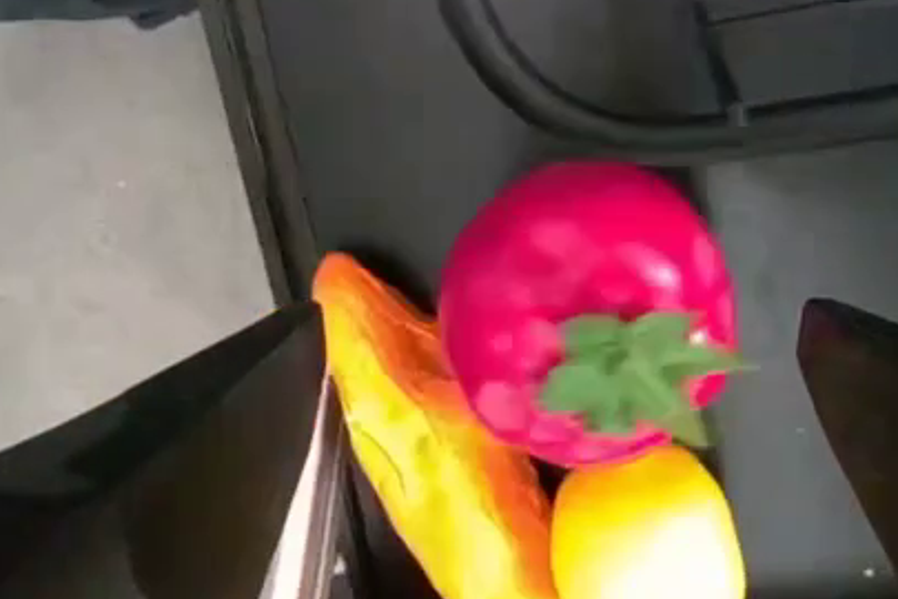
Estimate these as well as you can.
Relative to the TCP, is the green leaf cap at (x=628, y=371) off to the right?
Yes.
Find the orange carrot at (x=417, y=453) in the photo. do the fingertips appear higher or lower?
Higher.
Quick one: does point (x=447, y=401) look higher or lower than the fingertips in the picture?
Lower.
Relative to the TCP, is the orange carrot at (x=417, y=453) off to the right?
No.
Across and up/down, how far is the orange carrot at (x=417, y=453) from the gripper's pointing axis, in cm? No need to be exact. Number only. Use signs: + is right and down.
-4, 8
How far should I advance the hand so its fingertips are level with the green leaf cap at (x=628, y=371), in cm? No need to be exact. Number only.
3
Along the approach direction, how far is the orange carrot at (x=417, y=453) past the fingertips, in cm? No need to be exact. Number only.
7
